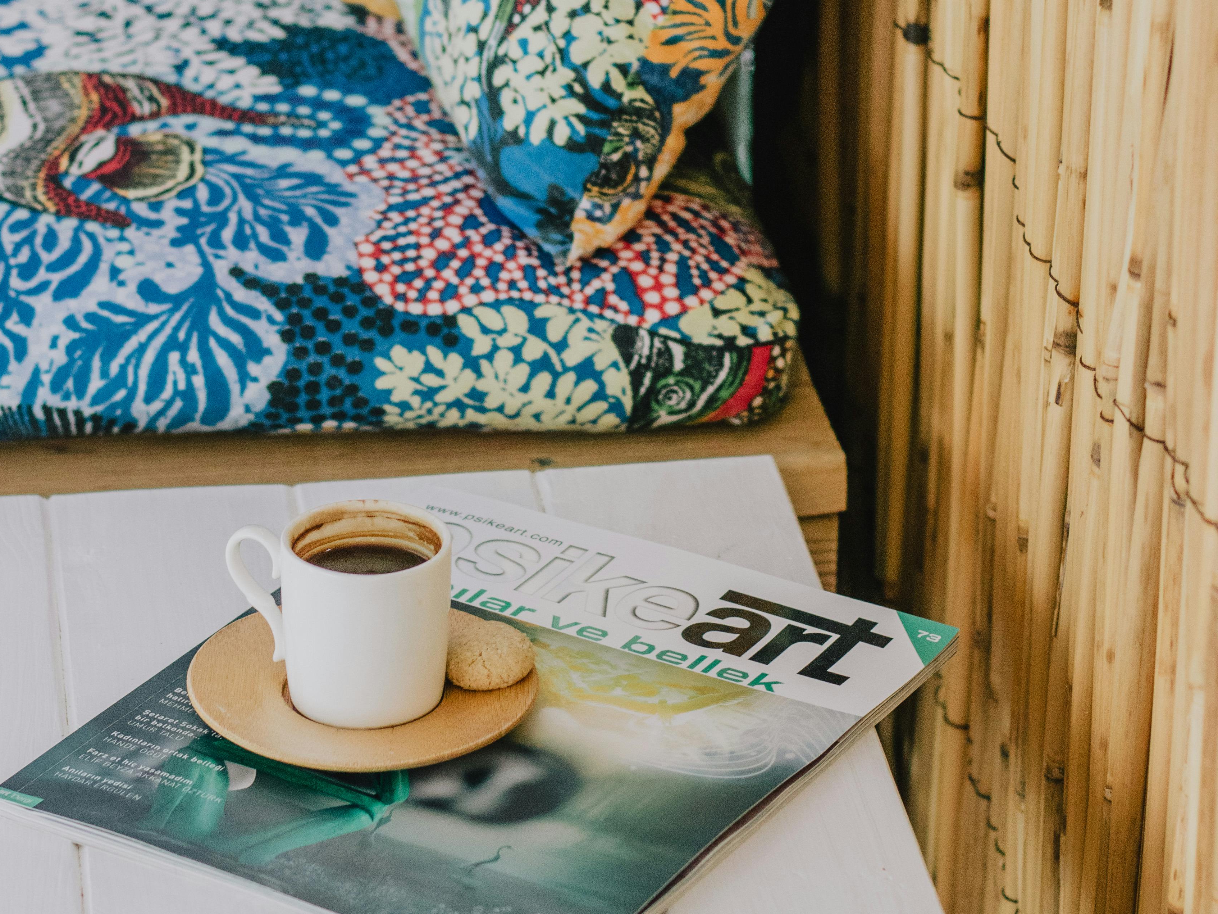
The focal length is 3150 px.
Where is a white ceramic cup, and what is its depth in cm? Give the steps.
Location: (356, 613)
Endpoints: (313, 510), (399, 723)
Apparent size = √((399 − 313)² + (723 − 510)²) = 230 px
True size ≈ 7.6 cm
Depth = focal length × true size ÷ apparent size = 3150 × 7.6 ÷ 230 = 104.1 cm
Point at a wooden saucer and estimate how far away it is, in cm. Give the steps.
Location: (309, 743)
Endpoints: (192, 691), (515, 725)
Apparent size = √((515 − 192)² + (725 − 691)²) = 325 px
True size ≈ 10.8 cm
Depth = focal length × true size ÷ apparent size = 3150 × 10.8 ÷ 325 = 104.7 cm
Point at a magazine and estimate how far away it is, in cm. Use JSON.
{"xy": [539, 797], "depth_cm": 102.3}
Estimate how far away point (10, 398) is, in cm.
129.8
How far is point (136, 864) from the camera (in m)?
1.010
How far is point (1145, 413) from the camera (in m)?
1.083
